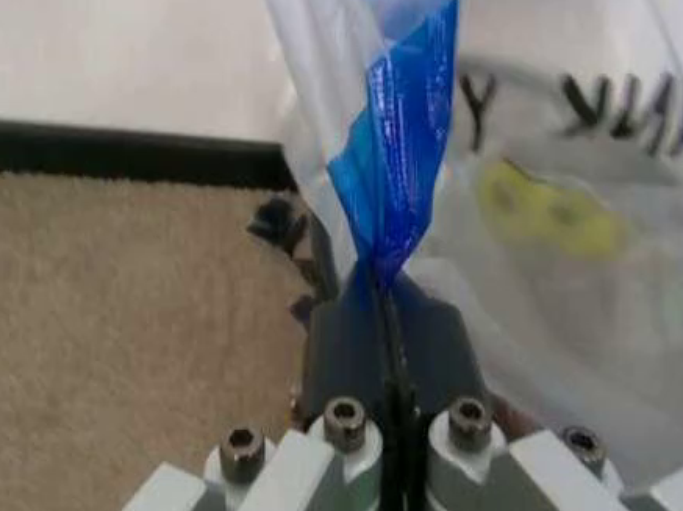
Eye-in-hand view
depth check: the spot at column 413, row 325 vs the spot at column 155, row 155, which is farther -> the spot at column 155, row 155
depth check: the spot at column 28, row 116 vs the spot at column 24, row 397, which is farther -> the spot at column 28, row 116
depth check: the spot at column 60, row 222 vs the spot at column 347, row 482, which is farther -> the spot at column 60, row 222
